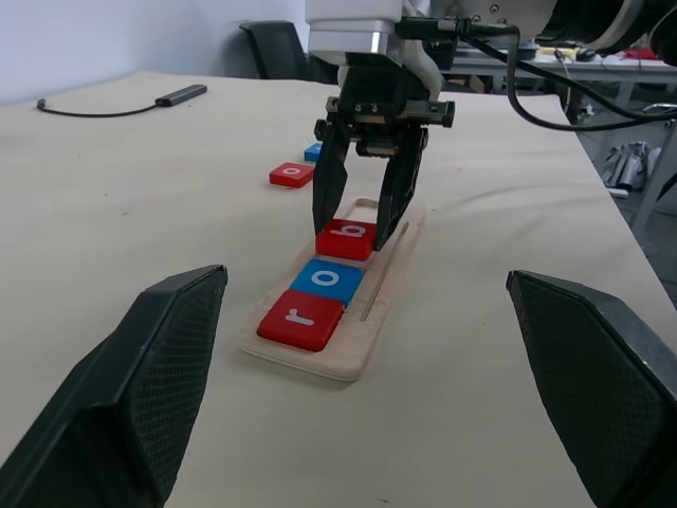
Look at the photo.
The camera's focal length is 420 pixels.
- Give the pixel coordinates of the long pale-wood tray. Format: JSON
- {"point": [371, 306]}
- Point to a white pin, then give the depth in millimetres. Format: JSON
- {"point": null, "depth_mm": null}
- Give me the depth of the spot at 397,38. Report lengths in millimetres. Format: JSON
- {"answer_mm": 203}
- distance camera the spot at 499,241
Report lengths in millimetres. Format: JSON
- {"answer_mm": 308}
